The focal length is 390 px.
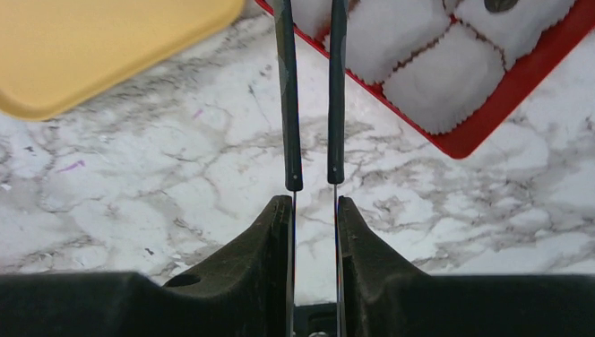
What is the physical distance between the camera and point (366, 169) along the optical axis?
0.361 meters

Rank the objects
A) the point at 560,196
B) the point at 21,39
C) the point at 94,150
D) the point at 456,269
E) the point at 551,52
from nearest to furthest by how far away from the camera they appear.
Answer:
1. the point at 551,52
2. the point at 21,39
3. the point at 94,150
4. the point at 560,196
5. the point at 456,269

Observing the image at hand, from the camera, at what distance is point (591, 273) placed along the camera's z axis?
433mm

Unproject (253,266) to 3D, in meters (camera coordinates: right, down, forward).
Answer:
(-0.009, 0.020, 0.083)

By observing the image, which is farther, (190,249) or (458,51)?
(190,249)

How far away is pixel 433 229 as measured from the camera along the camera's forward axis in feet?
1.301

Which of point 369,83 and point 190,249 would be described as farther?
point 190,249

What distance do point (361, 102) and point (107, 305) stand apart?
0.313 metres

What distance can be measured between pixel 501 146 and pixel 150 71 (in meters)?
0.317

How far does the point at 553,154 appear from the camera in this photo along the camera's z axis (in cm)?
35.8

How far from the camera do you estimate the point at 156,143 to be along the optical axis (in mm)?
344

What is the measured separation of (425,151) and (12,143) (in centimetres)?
35.6

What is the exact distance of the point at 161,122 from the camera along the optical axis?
33.6 centimetres

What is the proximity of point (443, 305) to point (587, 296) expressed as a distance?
0.041 feet

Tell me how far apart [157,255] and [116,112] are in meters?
0.151

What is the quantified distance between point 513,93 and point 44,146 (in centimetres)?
38.2

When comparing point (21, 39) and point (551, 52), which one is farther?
point (21, 39)

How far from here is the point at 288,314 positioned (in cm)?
11.1

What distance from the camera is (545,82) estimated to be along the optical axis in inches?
12.78

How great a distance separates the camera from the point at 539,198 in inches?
15.03

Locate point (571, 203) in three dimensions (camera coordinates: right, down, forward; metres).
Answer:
(0.289, 0.037, 0.386)

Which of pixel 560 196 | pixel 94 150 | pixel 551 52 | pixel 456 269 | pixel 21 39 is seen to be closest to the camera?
pixel 551 52

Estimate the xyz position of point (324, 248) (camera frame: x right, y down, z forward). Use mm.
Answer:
(29, 82, 403)
